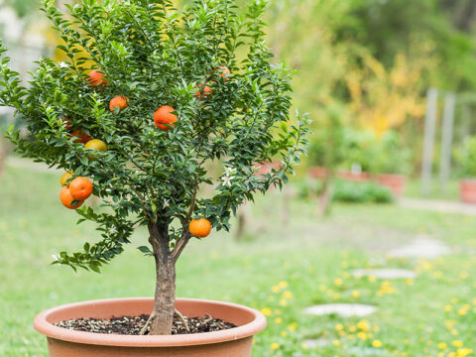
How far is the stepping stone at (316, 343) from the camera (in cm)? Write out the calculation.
Edge pixels: (302, 344), (330, 342)
Physical size ≈ 18.5 cm
Size in pixels = sqrt((330 - 302)^2 + (344 - 342)^2) = 28 px
Focal length ≈ 560 px
Distance from the camera = focal length * physical size / size in pixels = 560 * 18.5 / 28 = 370.0 cm
